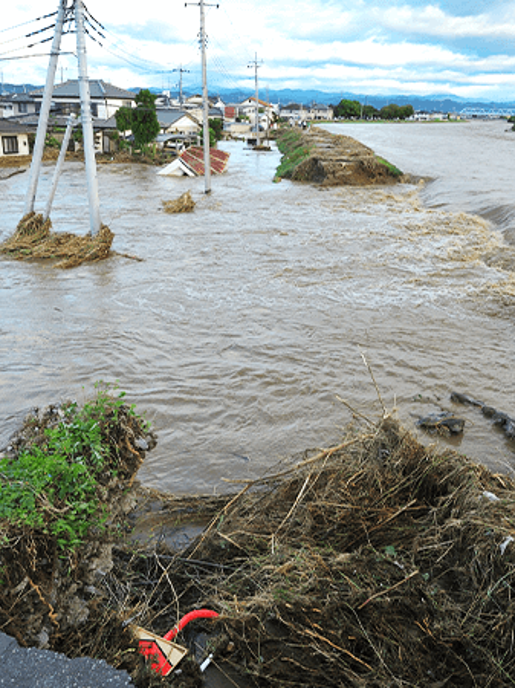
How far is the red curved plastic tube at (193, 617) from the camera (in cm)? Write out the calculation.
Endpoints: (163, 638), (215, 610)
Physical size ≈ 35.3 cm
Size in the image = √((215 - 163)² + (638 - 610)²) = 59 px
Focal length ≈ 600 px
Distance = focal length · physical size / size in the image = 600 · 35.3 / 59 = 359.0 cm
